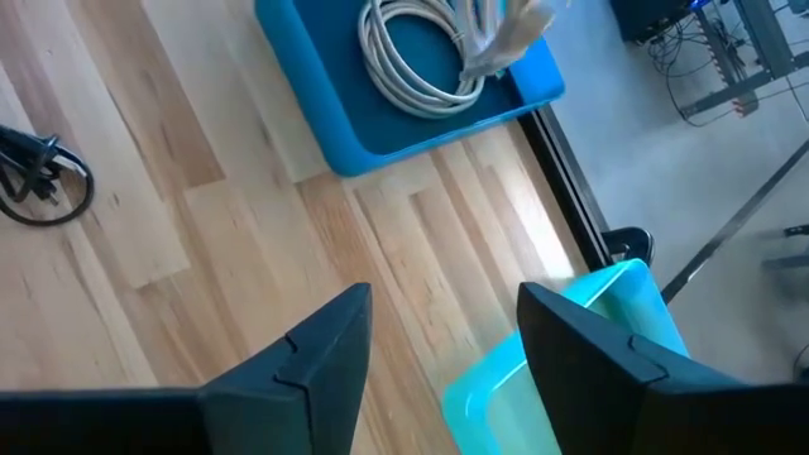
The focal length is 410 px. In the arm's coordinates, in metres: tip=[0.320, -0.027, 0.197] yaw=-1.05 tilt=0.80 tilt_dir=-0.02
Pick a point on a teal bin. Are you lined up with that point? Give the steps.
Teal bin: at (482, 427)
Going straight down, the gripper lands at: (286, 333)
Gap right in the image: about 0.131 m
Gap up in the image: about -0.063 m
Image right, in the arm's axes = (cos(yaw), sin(yaw)) = (cos(-1.05), sin(-1.05)) = (0.498, -0.867)
Image up, in the arm's axes = (-sin(yaw), cos(yaw)) = (0.867, 0.498)
Move = gap right * image right + gap up * image up = 0.131 * (0.498, -0.867) + (-0.063) * (0.867, 0.498) = (0.011, -0.145) m
Target = tip + move = (0.320, -0.027) + (0.011, -0.145) = (0.331, -0.172) m
Distance to move = sqrt(0.011^2 + (-0.145)^2) = 0.145 m
Lined up (within 0.02 m)? 0.145 >= 0.02, so no
